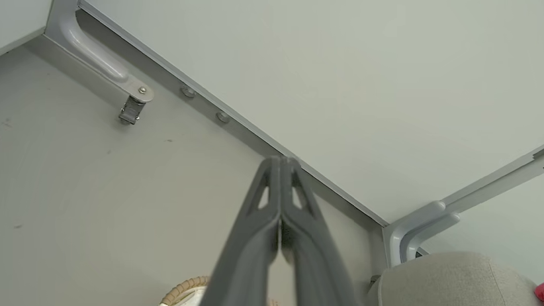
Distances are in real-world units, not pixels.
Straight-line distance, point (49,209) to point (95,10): 45.9 cm.
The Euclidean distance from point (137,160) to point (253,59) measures 32.7 cm.
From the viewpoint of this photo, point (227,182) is 76.7 cm away.
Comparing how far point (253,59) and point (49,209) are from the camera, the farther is point (253,59).
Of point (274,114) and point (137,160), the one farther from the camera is point (274,114).
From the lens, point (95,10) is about 70.6 cm away.
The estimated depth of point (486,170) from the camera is 78.7 cm.
